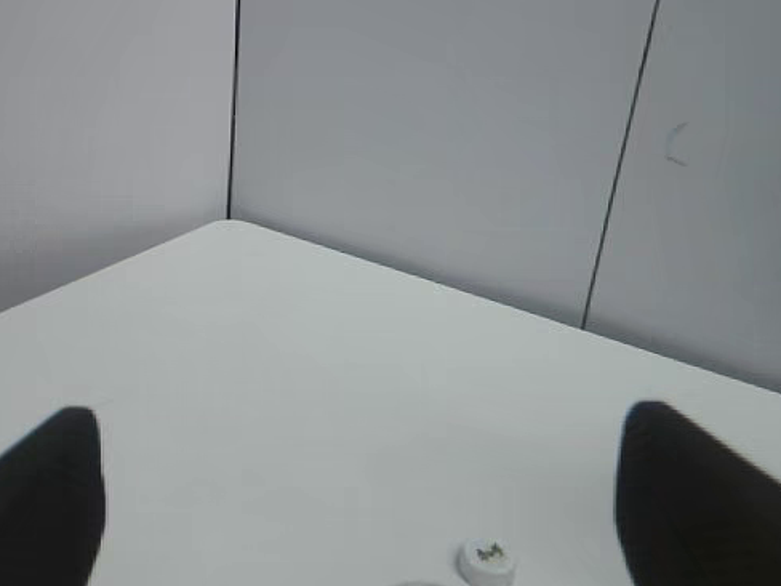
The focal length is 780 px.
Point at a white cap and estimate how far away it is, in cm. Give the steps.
Pixel: (484, 559)
Endpoints: (458, 565), (514, 565)
Apparent span = 514 - 458 = 56 px
True span ≈ 2.8 cm
Distance = focal length * true span / apparent span = 780 * 2.8 / 56 = 39.0 cm
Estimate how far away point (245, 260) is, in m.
0.745
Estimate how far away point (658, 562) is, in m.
0.097
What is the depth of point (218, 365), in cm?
57.0
